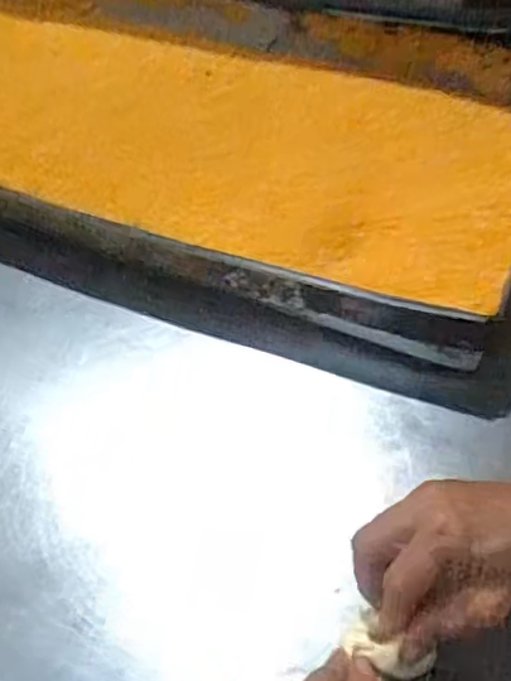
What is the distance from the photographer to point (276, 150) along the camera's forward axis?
0.71m

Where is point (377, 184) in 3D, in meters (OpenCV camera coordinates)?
(0.113, -0.145, 0.676)

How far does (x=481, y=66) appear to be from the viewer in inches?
29.62

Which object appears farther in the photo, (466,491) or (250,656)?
(250,656)

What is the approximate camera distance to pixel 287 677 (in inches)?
16.99

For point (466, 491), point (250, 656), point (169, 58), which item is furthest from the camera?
point (169, 58)

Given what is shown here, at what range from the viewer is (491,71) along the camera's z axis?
2.455 feet

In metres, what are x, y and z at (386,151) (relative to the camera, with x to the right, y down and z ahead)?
(0.126, -0.182, 0.702)

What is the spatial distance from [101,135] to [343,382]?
367 millimetres

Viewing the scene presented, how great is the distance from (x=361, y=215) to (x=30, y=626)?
42.4 cm

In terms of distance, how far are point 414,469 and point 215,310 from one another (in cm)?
19.8

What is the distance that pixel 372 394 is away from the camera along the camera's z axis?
0.55 metres

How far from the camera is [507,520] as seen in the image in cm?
36.7

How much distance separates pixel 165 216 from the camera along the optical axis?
0.65 meters

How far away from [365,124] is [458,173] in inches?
4.42

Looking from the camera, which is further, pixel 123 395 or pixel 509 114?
pixel 509 114

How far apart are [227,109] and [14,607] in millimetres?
517

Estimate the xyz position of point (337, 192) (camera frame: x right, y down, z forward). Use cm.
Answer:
(7.6, -13.7, 67.4)

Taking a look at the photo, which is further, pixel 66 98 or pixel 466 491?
pixel 66 98

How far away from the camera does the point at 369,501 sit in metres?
0.50

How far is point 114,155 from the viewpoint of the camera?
2.295ft

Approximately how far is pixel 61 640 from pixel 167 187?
402 mm

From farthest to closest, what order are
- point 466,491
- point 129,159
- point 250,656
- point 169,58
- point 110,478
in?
point 169,58, point 129,159, point 110,478, point 250,656, point 466,491
